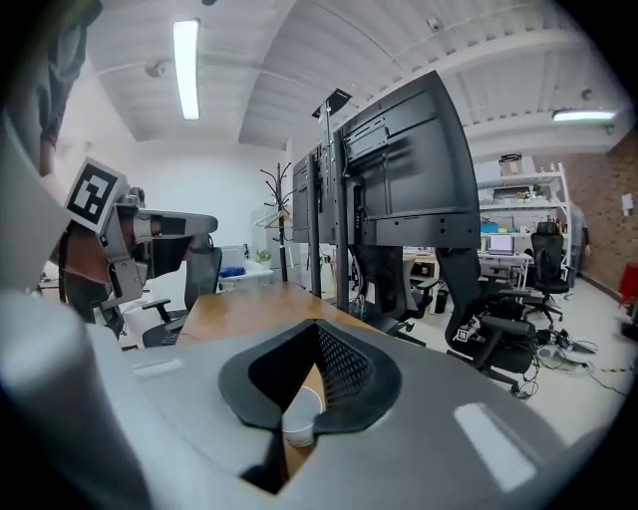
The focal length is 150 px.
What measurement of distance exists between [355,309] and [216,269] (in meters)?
0.88

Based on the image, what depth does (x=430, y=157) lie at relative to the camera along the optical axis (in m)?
0.36

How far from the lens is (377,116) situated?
491 millimetres

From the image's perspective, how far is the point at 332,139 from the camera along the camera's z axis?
21.57 inches

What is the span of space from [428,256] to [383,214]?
1.64 meters

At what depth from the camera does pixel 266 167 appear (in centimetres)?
229.8

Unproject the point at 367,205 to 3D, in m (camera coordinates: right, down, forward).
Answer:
(0.198, -0.180, 0.587)

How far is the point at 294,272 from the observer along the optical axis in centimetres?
206.3

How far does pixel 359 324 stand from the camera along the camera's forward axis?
44.9 centimetres

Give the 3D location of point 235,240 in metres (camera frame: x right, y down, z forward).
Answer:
(-1.215, -0.129, 2.018)

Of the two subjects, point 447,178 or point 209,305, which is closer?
point 447,178

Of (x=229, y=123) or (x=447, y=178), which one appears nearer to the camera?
(x=447, y=178)

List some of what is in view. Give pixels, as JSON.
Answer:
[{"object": "cup", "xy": [300, 417]}]

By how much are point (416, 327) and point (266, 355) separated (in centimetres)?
187.6

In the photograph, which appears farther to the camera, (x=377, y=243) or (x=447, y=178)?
(x=377, y=243)

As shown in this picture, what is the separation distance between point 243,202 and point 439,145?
235.6 centimetres

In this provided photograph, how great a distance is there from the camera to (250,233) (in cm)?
214.9

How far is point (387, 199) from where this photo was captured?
1.669 feet
